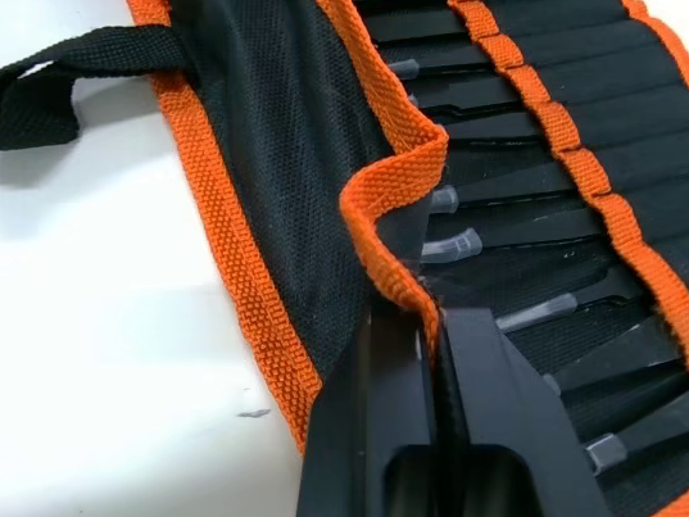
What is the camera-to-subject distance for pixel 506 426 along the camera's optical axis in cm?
6.2

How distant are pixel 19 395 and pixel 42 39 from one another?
90 mm

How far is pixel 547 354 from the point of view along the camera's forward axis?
0.367 feet

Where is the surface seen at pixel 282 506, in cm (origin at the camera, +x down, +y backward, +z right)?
(4.6, -9.5, -1.1)

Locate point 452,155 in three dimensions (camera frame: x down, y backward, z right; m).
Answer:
(-0.026, -0.130, 0.028)

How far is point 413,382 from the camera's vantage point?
6.9 cm

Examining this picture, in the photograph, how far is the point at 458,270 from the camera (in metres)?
0.117

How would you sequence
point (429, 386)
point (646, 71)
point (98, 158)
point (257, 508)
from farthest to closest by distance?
1. point (646, 71)
2. point (98, 158)
3. point (257, 508)
4. point (429, 386)

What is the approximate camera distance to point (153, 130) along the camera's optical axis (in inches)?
5.02

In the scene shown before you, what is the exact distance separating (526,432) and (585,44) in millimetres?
140

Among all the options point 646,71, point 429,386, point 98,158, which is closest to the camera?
point 429,386

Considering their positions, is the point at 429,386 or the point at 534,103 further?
the point at 534,103

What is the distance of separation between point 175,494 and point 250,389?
0.075ft

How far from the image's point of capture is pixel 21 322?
0.107 m

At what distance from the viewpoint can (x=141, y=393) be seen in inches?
4.05

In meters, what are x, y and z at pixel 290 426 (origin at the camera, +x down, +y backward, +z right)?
(0.032, -0.099, -0.010)

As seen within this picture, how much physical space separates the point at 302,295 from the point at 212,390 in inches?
1.02

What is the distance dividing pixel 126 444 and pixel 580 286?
0.341 feet

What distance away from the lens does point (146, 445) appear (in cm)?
9.9

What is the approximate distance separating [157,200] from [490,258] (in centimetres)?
7.9

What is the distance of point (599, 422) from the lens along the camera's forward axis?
0.344ft

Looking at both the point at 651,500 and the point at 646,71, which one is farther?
the point at 646,71

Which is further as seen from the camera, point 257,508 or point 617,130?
point 617,130
